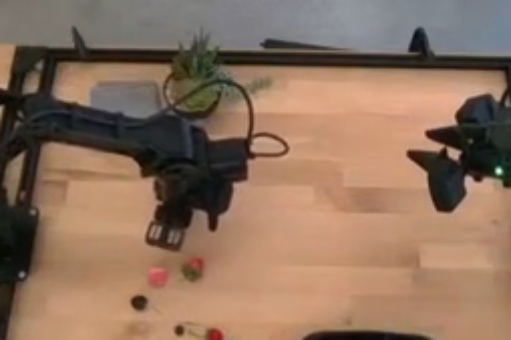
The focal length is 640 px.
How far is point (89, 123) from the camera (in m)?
0.753
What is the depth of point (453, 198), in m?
0.805
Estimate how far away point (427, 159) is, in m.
0.861
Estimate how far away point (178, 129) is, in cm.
83.9
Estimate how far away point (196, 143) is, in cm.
88.8
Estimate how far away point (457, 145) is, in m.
0.905
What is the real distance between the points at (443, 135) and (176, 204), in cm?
40.8
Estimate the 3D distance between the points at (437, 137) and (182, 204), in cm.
39.1
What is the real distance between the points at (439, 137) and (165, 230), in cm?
42.5
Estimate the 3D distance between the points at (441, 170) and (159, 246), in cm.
43.2
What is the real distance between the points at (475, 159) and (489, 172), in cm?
2.3
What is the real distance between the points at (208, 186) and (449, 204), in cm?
36.1
